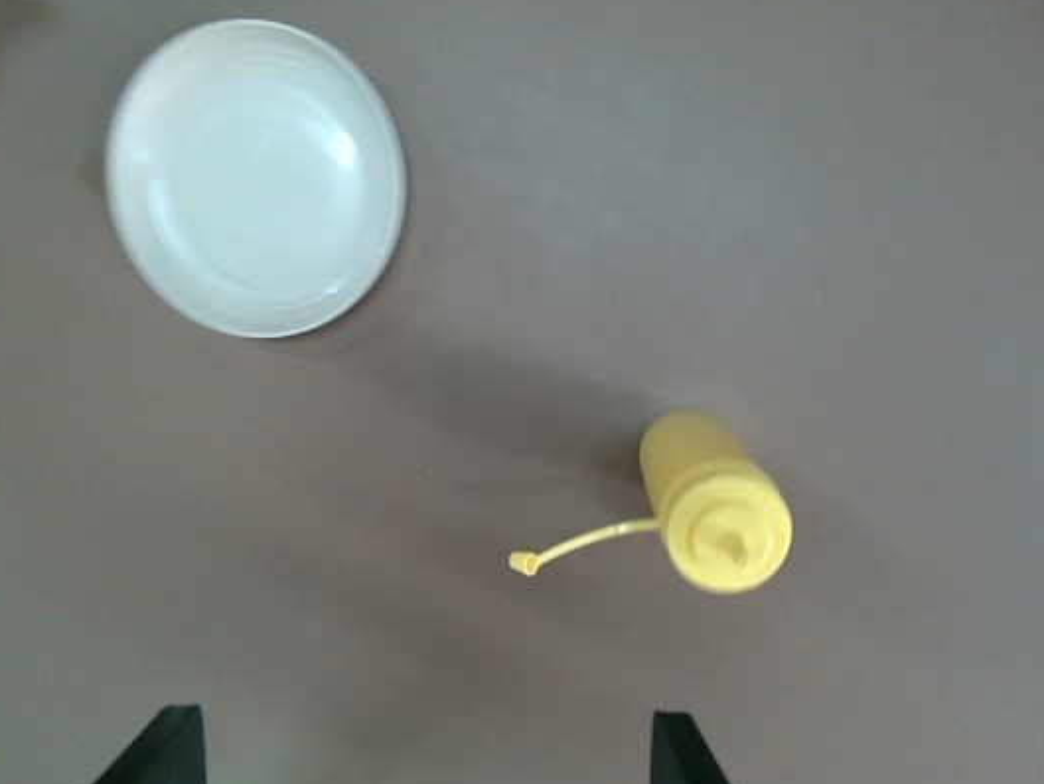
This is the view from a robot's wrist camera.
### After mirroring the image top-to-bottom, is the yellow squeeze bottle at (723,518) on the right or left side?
right

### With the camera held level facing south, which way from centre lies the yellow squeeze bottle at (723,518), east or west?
west

